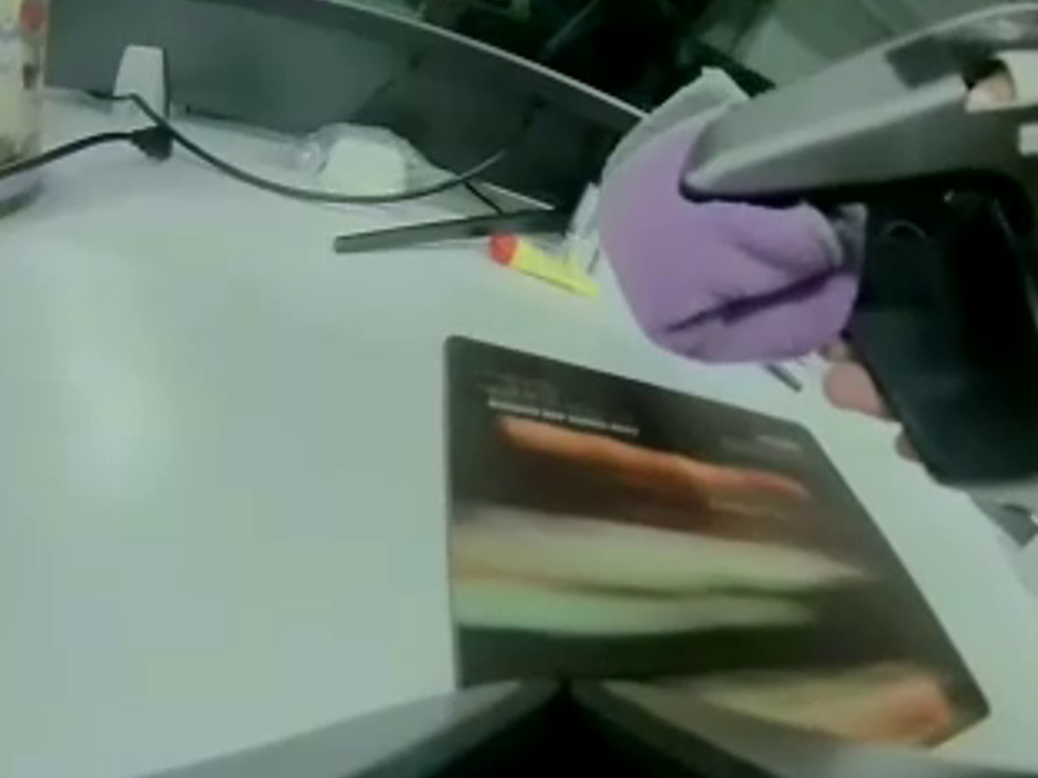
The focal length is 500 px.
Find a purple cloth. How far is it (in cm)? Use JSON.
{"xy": [720, 277], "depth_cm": 12.8}
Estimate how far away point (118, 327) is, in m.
0.150
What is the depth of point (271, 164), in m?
0.298
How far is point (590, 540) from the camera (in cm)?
16.5
